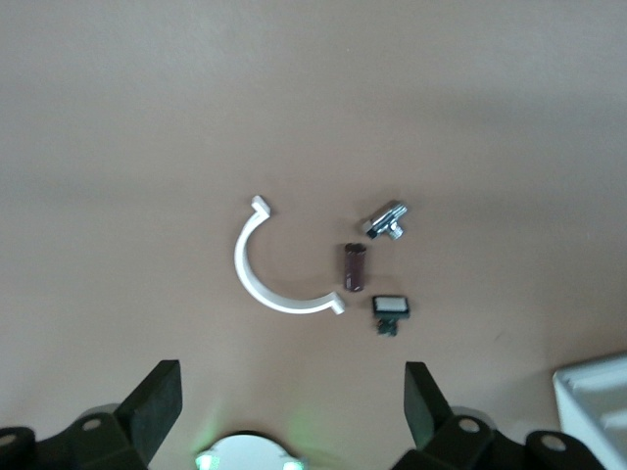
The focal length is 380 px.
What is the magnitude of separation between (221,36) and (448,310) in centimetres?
46.3

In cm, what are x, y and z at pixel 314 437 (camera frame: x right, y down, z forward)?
(-0.3, 35.3, 67.3)

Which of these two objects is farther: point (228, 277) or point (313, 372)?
point (313, 372)

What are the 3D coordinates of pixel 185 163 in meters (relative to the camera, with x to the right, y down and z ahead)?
(-0.165, -0.096, 0.478)

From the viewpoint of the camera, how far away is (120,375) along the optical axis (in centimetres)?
63.2

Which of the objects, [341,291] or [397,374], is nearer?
[341,291]

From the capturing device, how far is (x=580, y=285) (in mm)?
525

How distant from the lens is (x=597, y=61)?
0.41 m

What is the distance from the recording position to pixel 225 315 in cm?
57.2

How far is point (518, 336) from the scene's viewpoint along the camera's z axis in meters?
0.56

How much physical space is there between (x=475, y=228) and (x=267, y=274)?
288 millimetres

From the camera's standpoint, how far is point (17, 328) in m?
0.60

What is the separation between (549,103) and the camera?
0.43 m

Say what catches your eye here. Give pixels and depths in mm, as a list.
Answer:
- white curved clamp (254, 281): 534 mm

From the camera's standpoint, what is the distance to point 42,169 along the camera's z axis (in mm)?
489

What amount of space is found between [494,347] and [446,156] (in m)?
0.31

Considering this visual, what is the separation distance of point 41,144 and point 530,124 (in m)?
0.60
